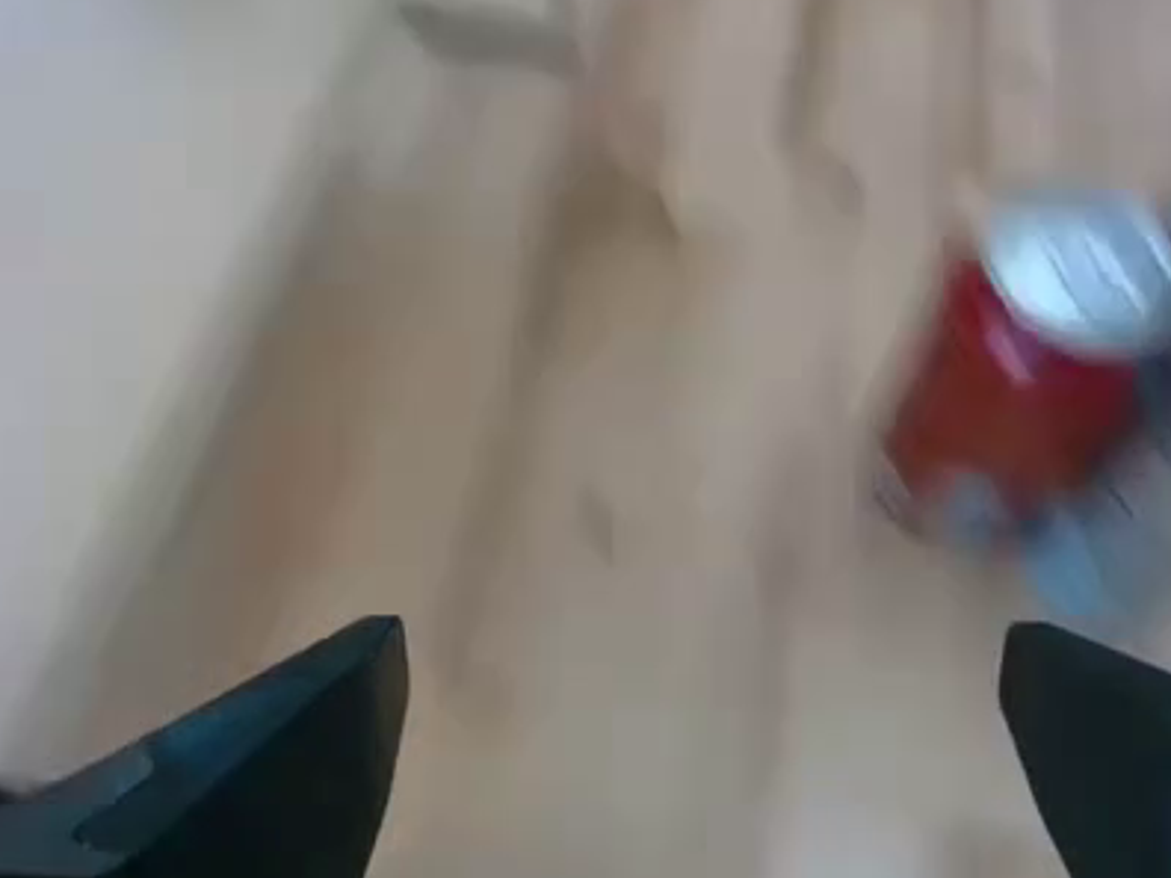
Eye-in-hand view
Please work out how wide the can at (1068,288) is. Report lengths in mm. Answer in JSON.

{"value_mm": 65}

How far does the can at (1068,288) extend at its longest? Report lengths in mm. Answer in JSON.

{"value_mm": 125}

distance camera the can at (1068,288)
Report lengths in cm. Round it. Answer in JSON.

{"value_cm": 25}

